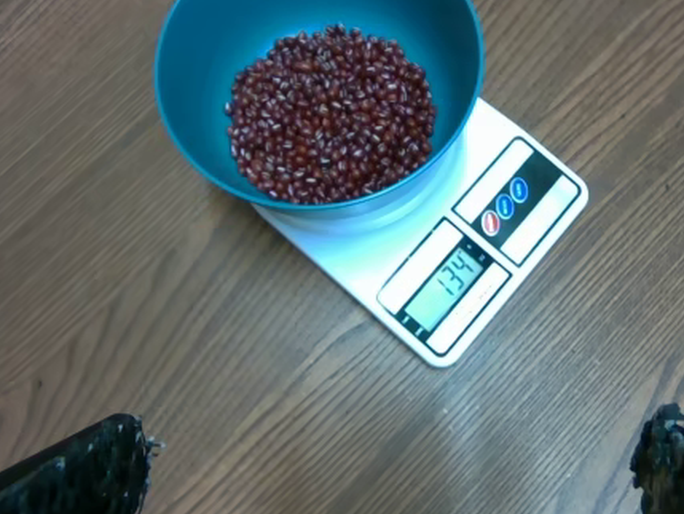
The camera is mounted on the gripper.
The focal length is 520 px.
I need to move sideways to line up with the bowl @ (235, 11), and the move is 9 cm left.
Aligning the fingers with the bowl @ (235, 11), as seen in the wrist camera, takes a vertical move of 7 cm up.
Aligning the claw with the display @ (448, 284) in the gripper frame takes 3 cm right and 8 cm down.
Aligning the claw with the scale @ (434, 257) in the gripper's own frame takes 2 cm right and 6 cm down.
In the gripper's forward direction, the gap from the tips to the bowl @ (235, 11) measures 26 cm.
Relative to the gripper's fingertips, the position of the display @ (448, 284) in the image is higher.
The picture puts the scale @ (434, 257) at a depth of 32 cm.
